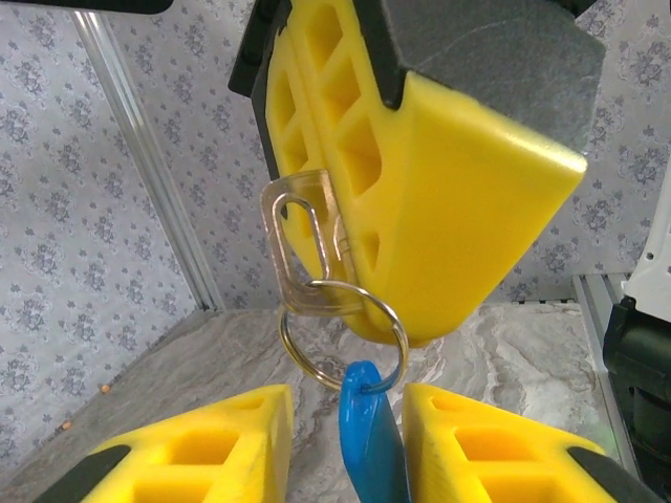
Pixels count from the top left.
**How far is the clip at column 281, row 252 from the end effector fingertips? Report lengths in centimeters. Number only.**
4.6

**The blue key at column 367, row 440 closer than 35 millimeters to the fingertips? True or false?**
true

